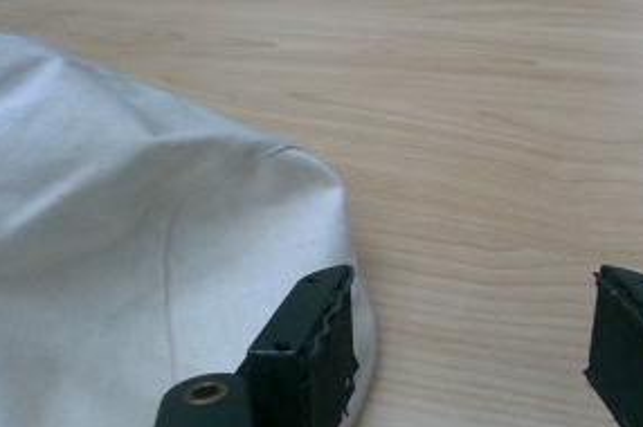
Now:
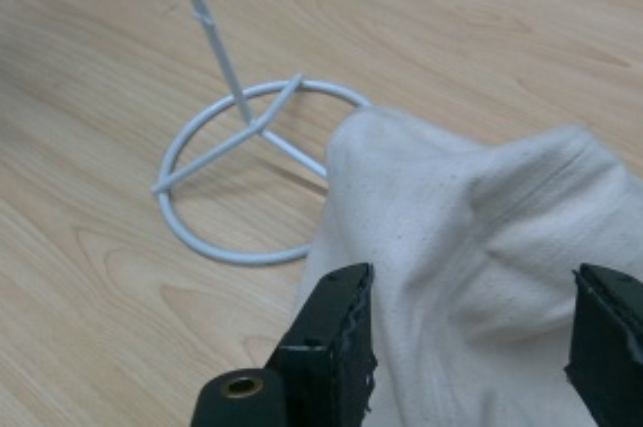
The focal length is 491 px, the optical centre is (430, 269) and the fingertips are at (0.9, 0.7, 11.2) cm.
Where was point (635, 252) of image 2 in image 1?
[78, 134]
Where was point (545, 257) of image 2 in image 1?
out of view
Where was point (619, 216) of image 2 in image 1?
[51, 102]
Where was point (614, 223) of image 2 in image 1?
[45, 109]
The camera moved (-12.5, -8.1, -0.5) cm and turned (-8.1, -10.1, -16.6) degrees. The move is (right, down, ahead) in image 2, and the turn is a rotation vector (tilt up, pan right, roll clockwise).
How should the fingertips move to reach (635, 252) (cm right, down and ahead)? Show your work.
In image 1: (78, 134)
Lens distortion: small
Corrected for the turn = (78, 134) rotated by (8.1, 10.1, 16.6) degrees = (237, -8)
Parallax in x = 237 - 635 = -398 px
Pixels from centre = 237 - 430 = -193 px
Depth = (focal length · move right - pixels from centre · move ahead) / parallax = (491 · (-12.5) - (-193) · (-0.5)) / (-398) = (-6137.5 - 96.5) / (-398) = -6234 / (-398) = 15.7 cm
Right of the camera = (x - centre x) · depth / focal length = (635 - 430) · 15.7 / 491 = 6.6 cm
Down from the camera = (y - centre y) · depth / focal length = (252 - 269) · 15.7 / 491 = -0.5 cm
From the fingertips = (right, down, depth) - fingertips = (6.6, -0.5, 15.7) - (0.9, 0.7, 11.2) = (5.7, -1.2, 4.5) cm
Between the fingers? no
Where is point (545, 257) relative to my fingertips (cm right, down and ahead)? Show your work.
In image 1: out of view, so can't triangulate
Estimated depth ≈ 15.4 cm
Right of the camera = (x - centre x) · depth / focal length = (545 - 430) · 15.4 / 491 = 3.6 cm
Down from the camera = (y - centre y) · depth / focal length = (257 - 269) · 15.4 / 491 = -0.4 cm
From the fingertips = (right, down, depth) - fingertips = (3.6, -0.4, 15.4) - (0.9, 0.7, 11.2) = (2.7, -1.1, 4.2) cm
Between the fingers? no
